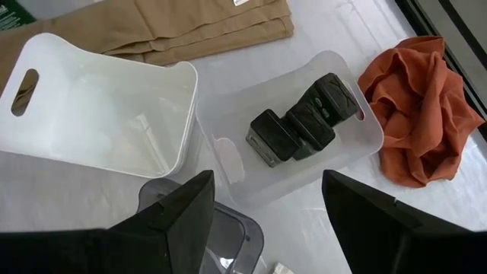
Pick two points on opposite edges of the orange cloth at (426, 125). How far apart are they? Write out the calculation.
Actual span ≈ 21.6 cm
Edge pixels: (404, 39), (441, 179)
Span in the image = √((441 - 404)² + (179 - 39)²) = 145 px
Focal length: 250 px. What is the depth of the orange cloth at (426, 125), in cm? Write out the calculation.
Depth = focal length × actual span / span in the image = 250 × 21.6 / 145 = 37.2 cm
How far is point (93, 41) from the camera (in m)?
0.361
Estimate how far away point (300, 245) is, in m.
0.332
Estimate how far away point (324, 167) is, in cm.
35.9
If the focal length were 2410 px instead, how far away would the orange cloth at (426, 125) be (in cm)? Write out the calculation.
Depth = focal length × actual span / span in the image = 2410 × 21.6 / 145 = 359.0 cm
